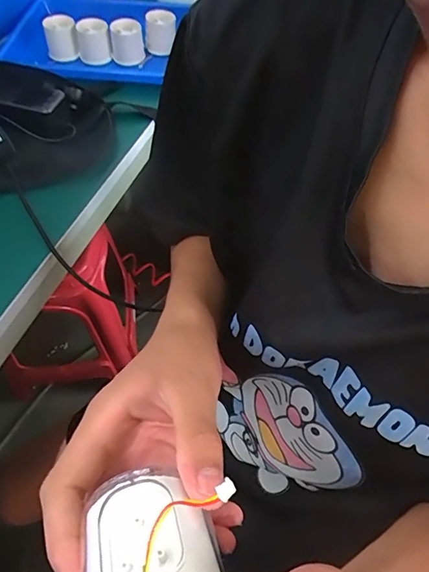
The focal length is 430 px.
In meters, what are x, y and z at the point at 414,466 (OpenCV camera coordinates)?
(0.132, 0.120, 0.287)

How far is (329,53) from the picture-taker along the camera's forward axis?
0.688 feet

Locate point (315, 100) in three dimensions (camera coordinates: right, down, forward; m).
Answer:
(0.051, -0.094, 0.219)

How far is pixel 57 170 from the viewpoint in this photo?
600 mm

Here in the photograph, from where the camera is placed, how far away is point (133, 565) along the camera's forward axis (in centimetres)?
16.0

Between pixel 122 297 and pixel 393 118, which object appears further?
pixel 122 297

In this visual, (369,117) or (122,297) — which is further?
(122,297)

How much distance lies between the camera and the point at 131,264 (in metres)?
1.29

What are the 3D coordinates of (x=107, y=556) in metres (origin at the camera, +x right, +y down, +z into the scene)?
(-0.040, 0.102, 0.163)

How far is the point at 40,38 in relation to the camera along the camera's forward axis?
806mm

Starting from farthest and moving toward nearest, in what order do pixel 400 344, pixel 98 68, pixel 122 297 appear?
1. pixel 122 297
2. pixel 98 68
3. pixel 400 344

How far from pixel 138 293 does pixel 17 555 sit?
27.20 inches

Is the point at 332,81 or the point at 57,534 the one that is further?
the point at 332,81

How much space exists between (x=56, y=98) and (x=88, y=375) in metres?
0.71

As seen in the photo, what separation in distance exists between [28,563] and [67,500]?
101.8 centimetres

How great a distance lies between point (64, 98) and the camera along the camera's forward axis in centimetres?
62.3

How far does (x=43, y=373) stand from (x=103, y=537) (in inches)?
39.68

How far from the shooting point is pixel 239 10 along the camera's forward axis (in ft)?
0.76

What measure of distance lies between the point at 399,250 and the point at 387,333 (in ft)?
0.15

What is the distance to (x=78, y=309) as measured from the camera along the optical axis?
960 mm

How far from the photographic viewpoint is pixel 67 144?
2.026ft

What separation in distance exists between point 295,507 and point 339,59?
0.40 meters

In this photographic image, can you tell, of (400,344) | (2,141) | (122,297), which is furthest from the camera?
(122,297)
